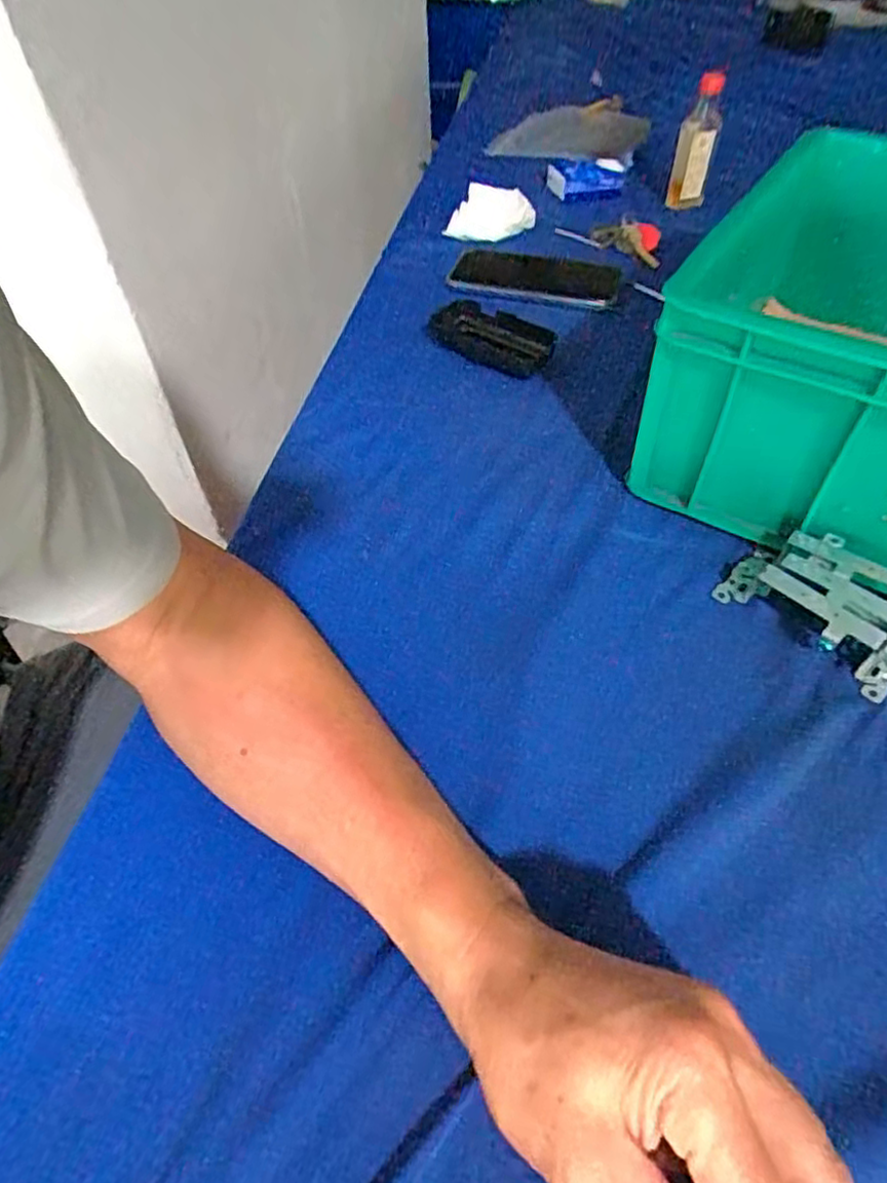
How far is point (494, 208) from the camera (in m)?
0.698
